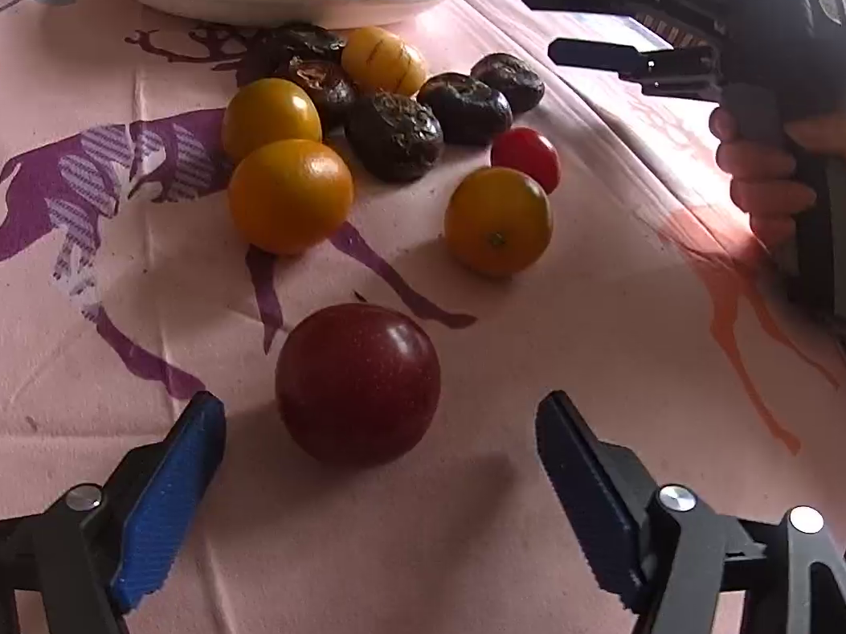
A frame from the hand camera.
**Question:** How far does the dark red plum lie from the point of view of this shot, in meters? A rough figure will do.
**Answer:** 0.10

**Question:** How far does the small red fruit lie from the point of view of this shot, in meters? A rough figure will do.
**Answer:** 0.19

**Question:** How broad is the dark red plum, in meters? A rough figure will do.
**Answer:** 0.04

